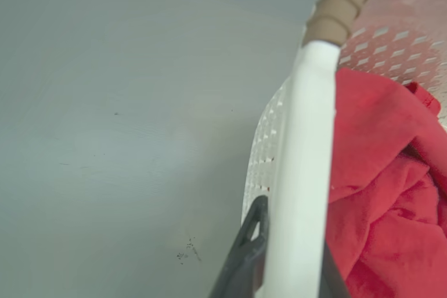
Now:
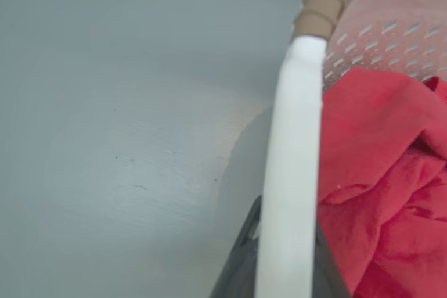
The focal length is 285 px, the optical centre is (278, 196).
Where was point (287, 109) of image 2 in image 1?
moved
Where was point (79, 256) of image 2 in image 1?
[102, 74]
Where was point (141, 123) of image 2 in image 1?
[139, 1]
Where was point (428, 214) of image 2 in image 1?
moved
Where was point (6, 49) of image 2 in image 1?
out of view
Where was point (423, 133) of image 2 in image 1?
moved
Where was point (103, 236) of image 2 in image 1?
[116, 64]
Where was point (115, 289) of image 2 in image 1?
[124, 97]
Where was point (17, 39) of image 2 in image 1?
out of view
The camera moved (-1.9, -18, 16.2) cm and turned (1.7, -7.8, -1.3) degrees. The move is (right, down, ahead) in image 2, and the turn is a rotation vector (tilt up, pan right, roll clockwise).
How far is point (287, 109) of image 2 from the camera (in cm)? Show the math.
Match in image 1: it moved, so can't triangulate
Depth by eye ≈ 6.9 cm
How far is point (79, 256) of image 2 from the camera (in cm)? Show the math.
Match in image 1: (102, 74)
Lens distortion: too large to triangulate
Depth by eye ≈ 19.4 cm
